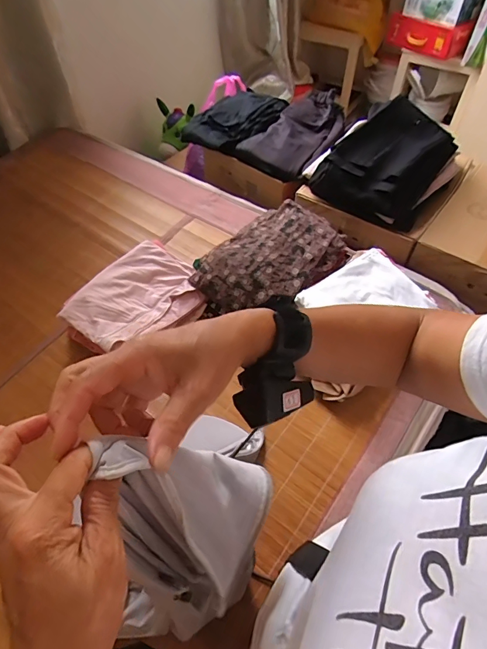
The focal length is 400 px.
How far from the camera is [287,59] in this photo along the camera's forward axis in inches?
75.06

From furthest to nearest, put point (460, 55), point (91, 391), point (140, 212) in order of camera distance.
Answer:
point (460, 55), point (140, 212), point (91, 391)

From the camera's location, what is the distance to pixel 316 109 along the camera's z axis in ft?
3.794

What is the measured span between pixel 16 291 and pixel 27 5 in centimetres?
82.9

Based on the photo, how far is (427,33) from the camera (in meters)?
1.752

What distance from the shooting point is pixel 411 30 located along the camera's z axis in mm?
1753

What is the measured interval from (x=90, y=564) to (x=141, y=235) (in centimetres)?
96.7

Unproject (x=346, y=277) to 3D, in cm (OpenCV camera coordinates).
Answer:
(21.7, -10.1, 85.7)

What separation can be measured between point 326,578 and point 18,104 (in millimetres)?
1523

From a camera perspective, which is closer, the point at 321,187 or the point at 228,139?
the point at 321,187

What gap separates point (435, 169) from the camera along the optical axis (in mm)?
1030

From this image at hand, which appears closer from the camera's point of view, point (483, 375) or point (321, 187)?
point (483, 375)

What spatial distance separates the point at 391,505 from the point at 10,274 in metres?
1.051

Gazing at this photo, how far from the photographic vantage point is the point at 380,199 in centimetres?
93.7

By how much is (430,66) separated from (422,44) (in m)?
0.163

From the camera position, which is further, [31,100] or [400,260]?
[31,100]

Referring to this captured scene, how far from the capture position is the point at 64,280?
99.4 cm

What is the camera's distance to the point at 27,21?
1120 millimetres

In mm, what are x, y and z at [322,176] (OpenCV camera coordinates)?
(190, -360, 977)

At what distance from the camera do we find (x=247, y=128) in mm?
1178

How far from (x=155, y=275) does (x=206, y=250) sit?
19.5 centimetres

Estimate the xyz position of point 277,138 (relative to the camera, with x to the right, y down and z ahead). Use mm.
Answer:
(95, -521, 1115)

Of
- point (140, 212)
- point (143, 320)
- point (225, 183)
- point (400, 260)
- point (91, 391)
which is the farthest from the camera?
point (225, 183)
